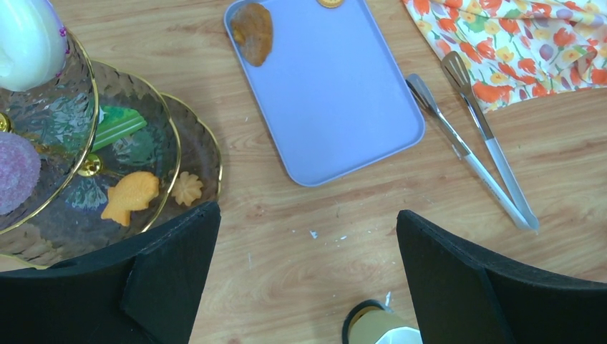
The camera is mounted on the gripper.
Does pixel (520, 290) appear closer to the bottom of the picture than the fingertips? yes
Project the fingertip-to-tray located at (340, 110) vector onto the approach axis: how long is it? 291 mm
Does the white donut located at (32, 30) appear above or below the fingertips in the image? above
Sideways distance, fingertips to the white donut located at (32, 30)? 158 mm to the left
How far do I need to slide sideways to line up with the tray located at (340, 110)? 42 mm to the right
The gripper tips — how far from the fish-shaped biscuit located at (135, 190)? 216 mm
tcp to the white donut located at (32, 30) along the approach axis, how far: 90 mm
